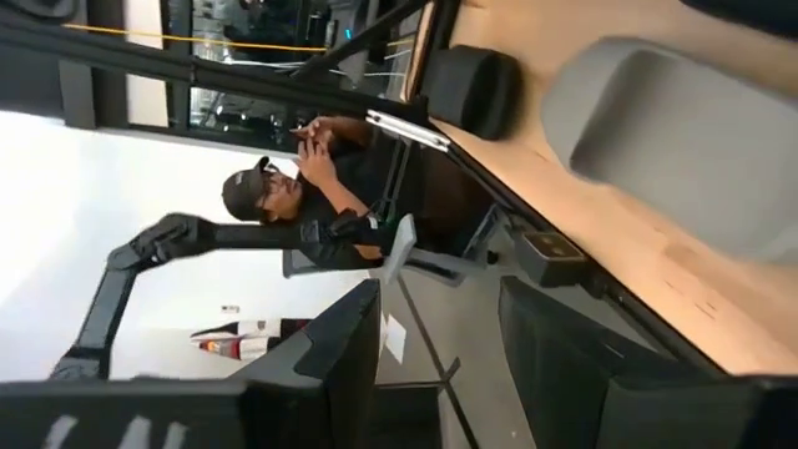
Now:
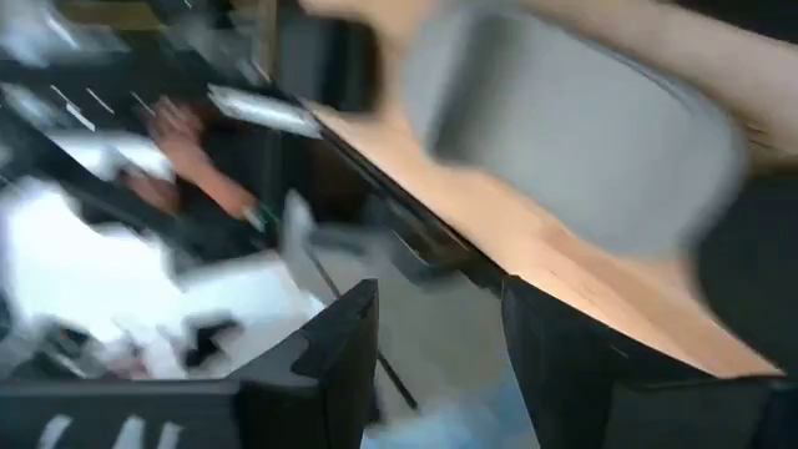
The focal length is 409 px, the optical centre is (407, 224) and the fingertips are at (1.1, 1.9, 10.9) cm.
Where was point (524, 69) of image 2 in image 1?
[666, 99]
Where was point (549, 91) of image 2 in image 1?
[688, 120]
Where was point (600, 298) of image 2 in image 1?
[720, 312]
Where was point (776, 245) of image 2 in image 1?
out of view
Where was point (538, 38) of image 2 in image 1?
[683, 73]
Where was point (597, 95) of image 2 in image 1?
[738, 125]
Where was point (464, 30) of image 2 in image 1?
[612, 63]
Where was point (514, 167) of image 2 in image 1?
[644, 184]
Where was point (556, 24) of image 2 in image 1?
[705, 63]
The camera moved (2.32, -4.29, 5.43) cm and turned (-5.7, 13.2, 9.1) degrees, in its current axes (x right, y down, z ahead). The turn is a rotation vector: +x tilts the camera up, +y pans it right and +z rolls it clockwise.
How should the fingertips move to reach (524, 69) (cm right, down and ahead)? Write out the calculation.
Match in image 1: (666, 99)
Lens distortion: small
Corrected for the turn = (666, 99) rotated by (5.7, -13.2, -9.1) degrees = (533, 38)
Parallax in y = 38 - 69 = -31 px
Pixels from centre = 38 - 224 = -186 px
Depth = (focal length · move down - pixels from centre · move ahead) / parallax = (409 · (-4.29) - (-186) · 5.43) / (-31) = (-1754.61 - (-1009.98)) / (-31) = -744.63 / (-31) = 24.0 cm
Right of the camera = (x - centre x) · depth / focal length = (524 - 407) · 24.0 / 409 = 6.9 cm
Down from the camera = (y - centre y) · depth / focal length = (69 - 224) · 24.0 / 409 = -9.1 cm
From the fingertips = (right, down, depth) - fingertips = (6.9, -9.1, 24.0) - (1.1, 1.9, 10.9) = (5.8, -11.0, 13.1) cm
Is that point where the fingertips would close? no
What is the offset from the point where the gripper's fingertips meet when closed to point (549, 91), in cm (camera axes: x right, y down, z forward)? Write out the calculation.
Match in image 1: (688, 120)
Lens distortion: small
Corrected for the turn = (688, 120) rotated by (5.7, -13.2, -9.1) degrees = (553, 57)
Parallax in y = 57 - 91 = -34 px
Pixels from centre = 57 - 224 = -167 px
Depth = (focal length · move down - pixels from centre · move ahead) / parallax = (409 · (-4.29) - (-167) · 5.43) / (-34) = (-1754.61 - (-906.81)) / (-34) = -847.8 / (-34) = 24.9 cm
Right of the camera = (x - centre x) · depth / focal length = (549 - 407) · 24.9 / 409 = 8.6 cm
Down from the camera = (y - centre y) · depth / focal length = (91 - 224) · 24.9 / 409 = -8.1 cm
From the fingertips = (right, down, depth) - fingertips = (8.6, -8.1, 24.9) - (1.1, 1.9, 10.9) = (7.5, -10.0, 14.0) cm
Is that point where the fingertips would close? no
